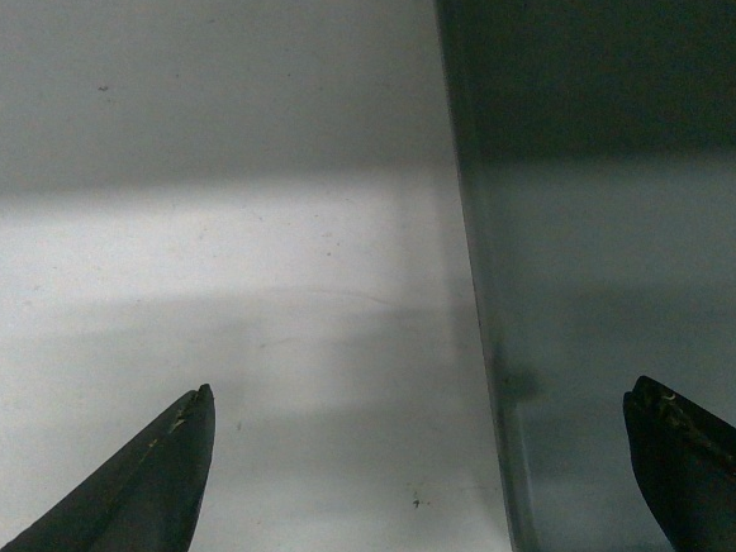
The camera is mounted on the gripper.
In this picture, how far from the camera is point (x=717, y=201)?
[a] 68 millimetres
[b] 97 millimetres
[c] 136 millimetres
c
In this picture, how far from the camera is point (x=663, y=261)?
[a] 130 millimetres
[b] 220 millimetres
a
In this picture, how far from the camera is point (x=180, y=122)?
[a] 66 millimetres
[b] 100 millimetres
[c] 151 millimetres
c
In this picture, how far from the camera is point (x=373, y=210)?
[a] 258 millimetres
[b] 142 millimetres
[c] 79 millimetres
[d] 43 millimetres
b
